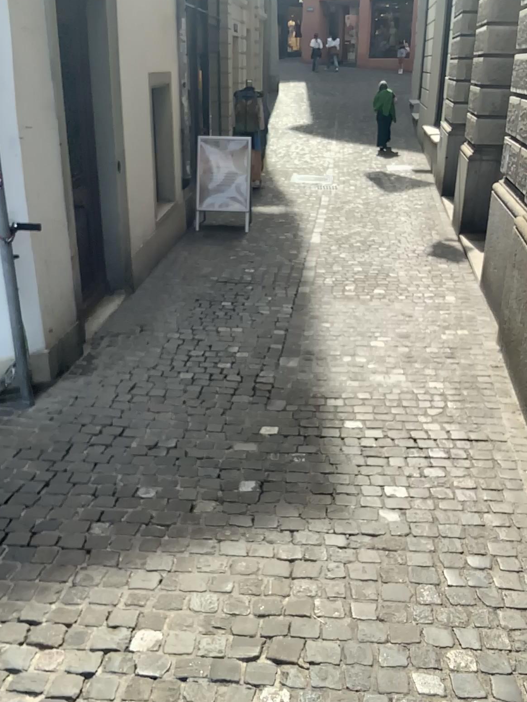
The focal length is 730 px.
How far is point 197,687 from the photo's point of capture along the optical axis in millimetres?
2051

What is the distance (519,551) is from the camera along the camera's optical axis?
272cm

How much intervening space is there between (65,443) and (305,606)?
164cm

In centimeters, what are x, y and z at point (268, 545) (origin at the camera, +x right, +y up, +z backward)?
(2, -74, -276)

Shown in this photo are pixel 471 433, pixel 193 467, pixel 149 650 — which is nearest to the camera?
pixel 149 650

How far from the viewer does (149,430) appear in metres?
3.74

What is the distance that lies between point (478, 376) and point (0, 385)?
112 inches

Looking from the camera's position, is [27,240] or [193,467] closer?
[193,467]

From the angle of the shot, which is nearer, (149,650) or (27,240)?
(149,650)

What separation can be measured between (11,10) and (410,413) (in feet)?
9.42

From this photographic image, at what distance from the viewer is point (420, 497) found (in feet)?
10.2

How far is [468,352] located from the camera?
194 inches

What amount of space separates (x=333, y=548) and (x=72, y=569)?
0.95 m

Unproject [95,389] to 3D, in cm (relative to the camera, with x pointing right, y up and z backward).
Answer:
(-97, -22, -421)

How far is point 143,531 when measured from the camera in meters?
2.83

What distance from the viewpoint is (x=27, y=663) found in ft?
6.96

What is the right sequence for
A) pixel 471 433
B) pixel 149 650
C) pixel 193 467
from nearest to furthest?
pixel 149 650
pixel 193 467
pixel 471 433

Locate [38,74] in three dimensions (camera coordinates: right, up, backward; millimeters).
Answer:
(-1177, 1444, -3814)

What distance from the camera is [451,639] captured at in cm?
226

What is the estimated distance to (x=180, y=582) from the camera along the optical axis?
2.52 m

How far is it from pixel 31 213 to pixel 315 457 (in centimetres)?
195

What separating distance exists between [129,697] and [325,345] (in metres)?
3.24
